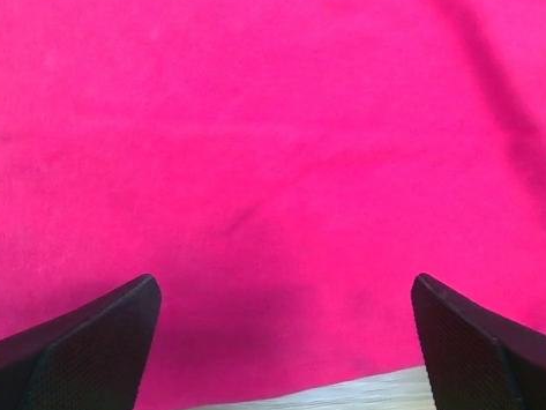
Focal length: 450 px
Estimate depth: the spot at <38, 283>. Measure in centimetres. 17.3 cm
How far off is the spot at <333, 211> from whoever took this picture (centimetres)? 20.6 cm
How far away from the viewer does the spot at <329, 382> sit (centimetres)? 20.1 cm
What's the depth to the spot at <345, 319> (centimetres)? 20.4 cm
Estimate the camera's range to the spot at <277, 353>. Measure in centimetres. 19.5 cm
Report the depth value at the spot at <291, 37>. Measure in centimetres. 20.7 cm
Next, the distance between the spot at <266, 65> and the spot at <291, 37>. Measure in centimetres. 1.8 cm
